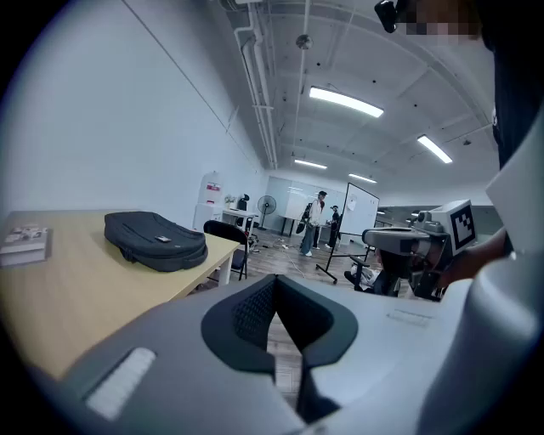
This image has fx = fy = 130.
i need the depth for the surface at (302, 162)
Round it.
In camera coordinates, the surface at (302, 162) has a depth of 4.0 m.
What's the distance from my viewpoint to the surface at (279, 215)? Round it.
The surface at (279, 215) sits 4.3 m from the camera.
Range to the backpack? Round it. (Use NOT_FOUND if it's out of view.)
In camera coordinates, the backpack has a depth of 0.4 m.
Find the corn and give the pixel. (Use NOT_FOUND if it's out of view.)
NOT_FOUND
